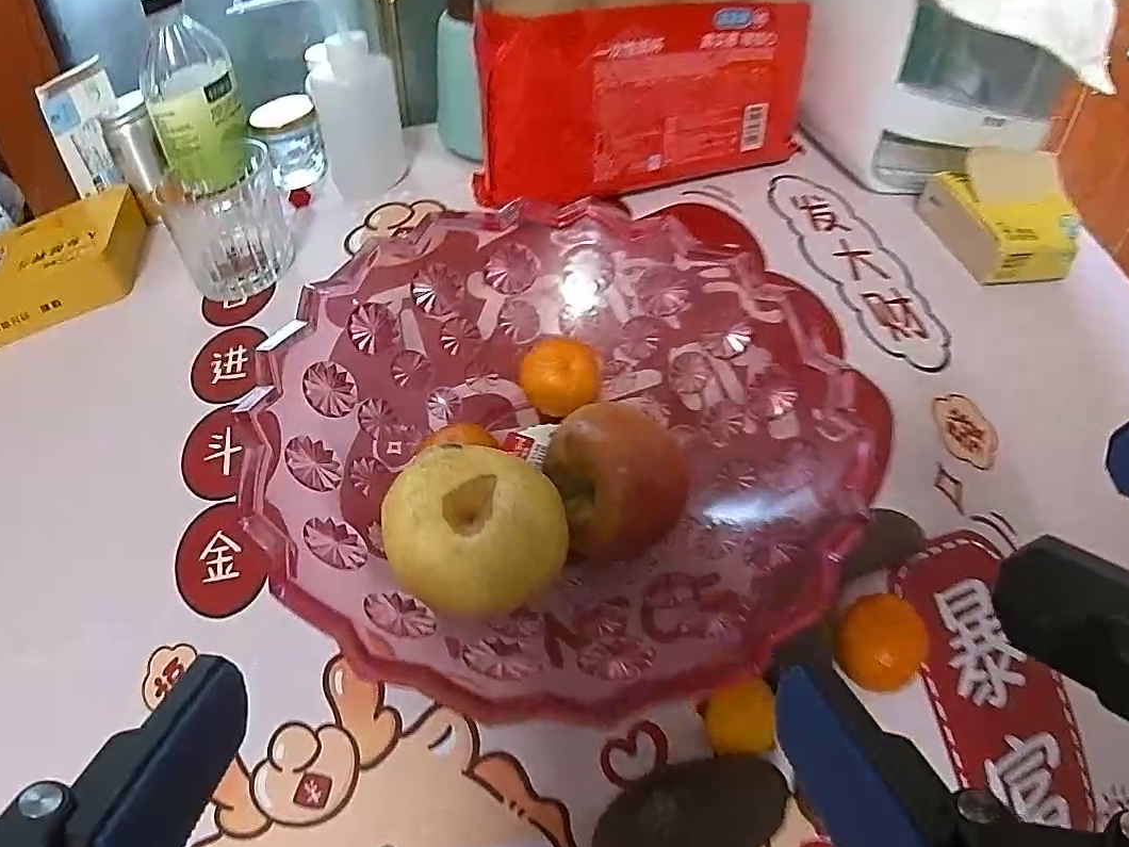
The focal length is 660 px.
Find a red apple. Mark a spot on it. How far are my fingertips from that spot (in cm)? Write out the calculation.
Where the fingertips would meet: pixel (501, 651), depth: about 13.1 cm
Red apple: pixel (616, 467), depth: about 25.6 cm
Ahead = object depth - fingertip depth = 25.6 - 13.1 = 12.5 cm
Right of the fingertips: about 4.5 cm
Down from the fingertips: about -4.0 cm
Straight-line distance = sqrt(ahead^2 + right^2 + down^2) = sqrt(12.5^2 + 4.5^2 + (-4.0)^2) = 13.9 cm
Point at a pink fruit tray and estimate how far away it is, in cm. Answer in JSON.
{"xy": [414, 337], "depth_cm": 34.0}
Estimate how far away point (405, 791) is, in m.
0.25
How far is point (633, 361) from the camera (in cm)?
35.0
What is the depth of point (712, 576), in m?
0.26
